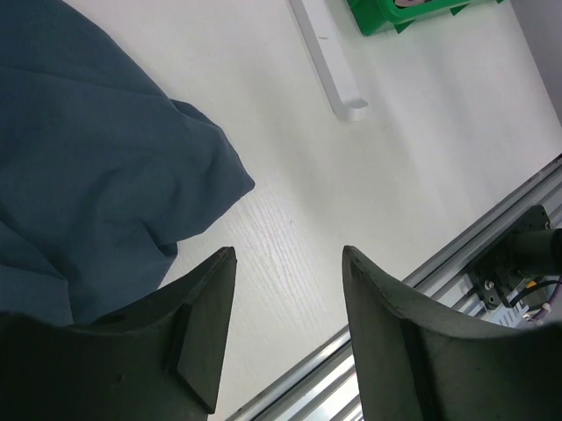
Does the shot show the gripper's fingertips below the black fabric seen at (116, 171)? yes
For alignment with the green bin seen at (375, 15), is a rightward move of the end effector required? yes
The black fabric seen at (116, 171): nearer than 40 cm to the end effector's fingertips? yes
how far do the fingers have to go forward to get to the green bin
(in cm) 34.8 cm
